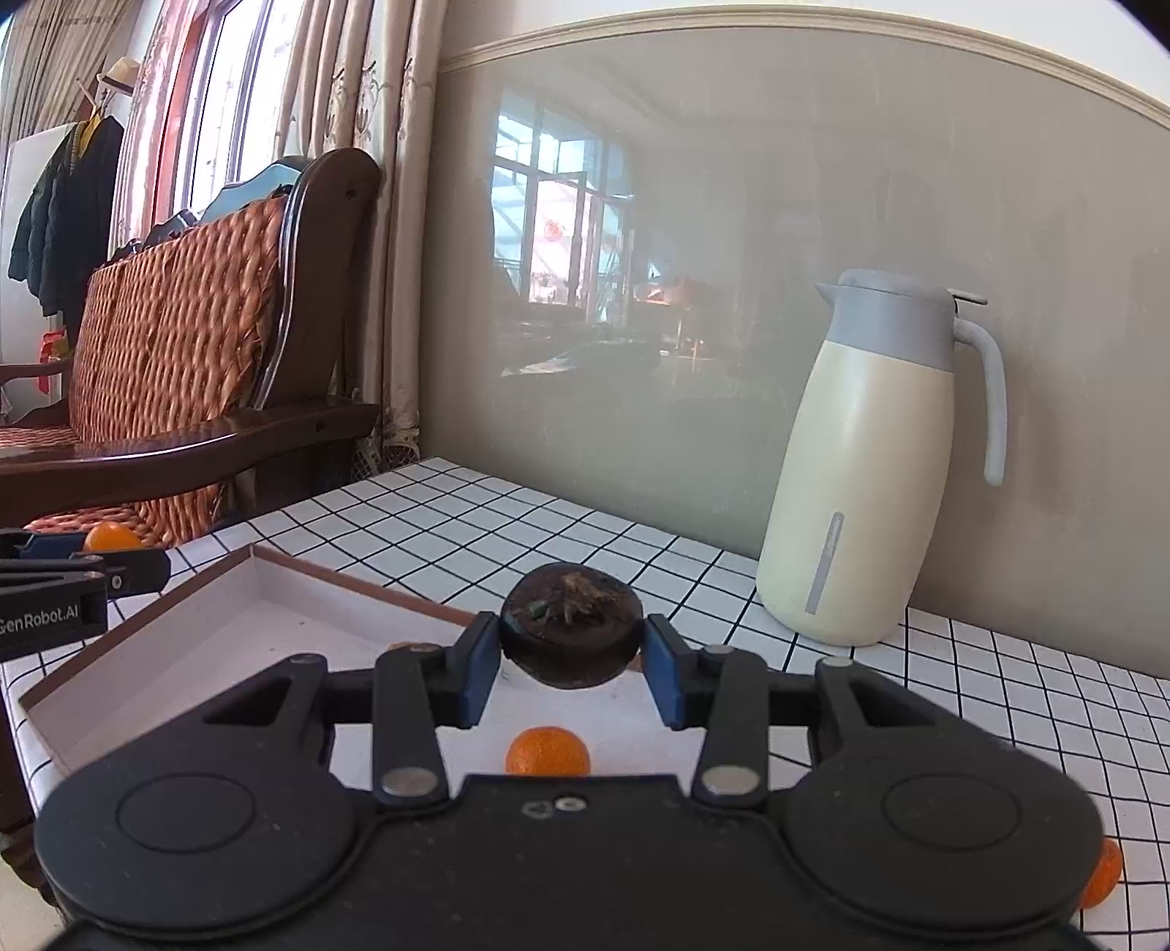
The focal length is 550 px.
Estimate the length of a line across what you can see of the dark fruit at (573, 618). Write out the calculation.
True span ≈ 3.4 cm
Edge pixels: (549, 685), (592, 569)
Apparent span = √((592 − 549)² + (685 − 569)²) = 124 px
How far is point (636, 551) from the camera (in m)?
0.502
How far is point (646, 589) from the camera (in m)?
0.442
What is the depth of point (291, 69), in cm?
60.4
